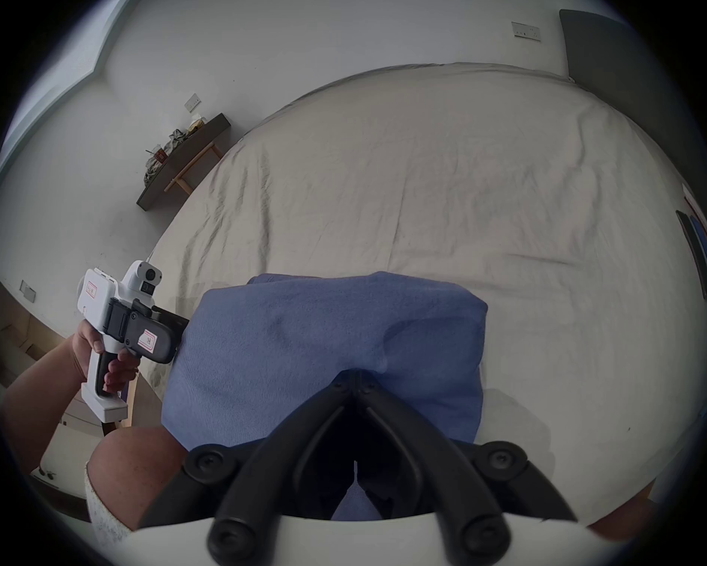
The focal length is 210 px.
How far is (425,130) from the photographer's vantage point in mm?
255

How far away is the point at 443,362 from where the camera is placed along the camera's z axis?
10.3 cm

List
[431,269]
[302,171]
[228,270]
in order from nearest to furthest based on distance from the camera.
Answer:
[431,269], [228,270], [302,171]

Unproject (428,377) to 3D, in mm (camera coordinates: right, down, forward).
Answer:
(41, 51, 103)

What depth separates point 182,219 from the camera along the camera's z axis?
0.536 m

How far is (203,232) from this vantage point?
363mm

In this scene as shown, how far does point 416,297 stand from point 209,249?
1.113 ft

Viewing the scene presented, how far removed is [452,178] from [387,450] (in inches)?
8.96

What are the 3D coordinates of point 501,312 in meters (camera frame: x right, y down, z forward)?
(0.096, 0.019, 0.115)

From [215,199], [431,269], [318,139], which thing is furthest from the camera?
[215,199]

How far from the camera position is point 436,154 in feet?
0.706

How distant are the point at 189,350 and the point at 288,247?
149 millimetres

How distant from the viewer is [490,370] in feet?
0.336

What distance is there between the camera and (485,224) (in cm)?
14.9

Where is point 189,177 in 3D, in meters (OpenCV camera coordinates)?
(-1.034, -0.673, 0.971)

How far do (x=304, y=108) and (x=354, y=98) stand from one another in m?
0.315

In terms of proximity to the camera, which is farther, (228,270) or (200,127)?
(200,127)

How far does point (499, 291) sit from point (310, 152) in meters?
0.381

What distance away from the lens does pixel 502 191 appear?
0.158 meters

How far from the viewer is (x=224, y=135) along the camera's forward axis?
3.709 ft

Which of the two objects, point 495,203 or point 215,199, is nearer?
point 495,203

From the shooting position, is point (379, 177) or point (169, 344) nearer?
point (169, 344)

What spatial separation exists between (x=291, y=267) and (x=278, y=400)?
12.2 cm
